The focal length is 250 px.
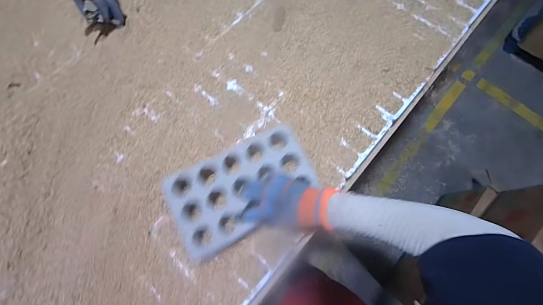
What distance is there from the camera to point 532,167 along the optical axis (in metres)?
1.362

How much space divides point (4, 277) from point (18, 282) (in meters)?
0.025

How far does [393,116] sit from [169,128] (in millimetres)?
535

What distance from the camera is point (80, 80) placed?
24.45 inches

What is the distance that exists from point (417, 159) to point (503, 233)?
4.127 ft

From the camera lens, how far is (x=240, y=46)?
2.196 ft

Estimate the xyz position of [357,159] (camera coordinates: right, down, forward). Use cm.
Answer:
(19.7, 1.6, 57.7)

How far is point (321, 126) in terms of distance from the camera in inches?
23.35

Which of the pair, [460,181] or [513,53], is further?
[513,53]

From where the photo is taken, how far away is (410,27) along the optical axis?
0.670 m

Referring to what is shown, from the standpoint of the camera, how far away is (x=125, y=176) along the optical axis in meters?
0.558

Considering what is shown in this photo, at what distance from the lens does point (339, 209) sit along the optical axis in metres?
0.403

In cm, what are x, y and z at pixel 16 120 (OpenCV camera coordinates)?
(-55.9, -7.0, 55.5)

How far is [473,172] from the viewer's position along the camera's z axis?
4.621 ft

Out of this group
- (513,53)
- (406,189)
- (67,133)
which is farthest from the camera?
(513,53)

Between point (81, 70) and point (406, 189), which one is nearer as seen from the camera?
point (81, 70)

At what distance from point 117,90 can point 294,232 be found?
543 millimetres

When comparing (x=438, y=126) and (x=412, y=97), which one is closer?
(x=412, y=97)

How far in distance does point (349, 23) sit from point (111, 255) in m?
0.781

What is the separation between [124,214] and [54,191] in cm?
17.3

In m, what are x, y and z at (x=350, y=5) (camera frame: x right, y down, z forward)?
(0.217, -0.404, 0.697)

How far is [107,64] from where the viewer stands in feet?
2.131

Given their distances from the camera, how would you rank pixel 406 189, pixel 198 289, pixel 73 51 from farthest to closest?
pixel 406 189 > pixel 73 51 > pixel 198 289
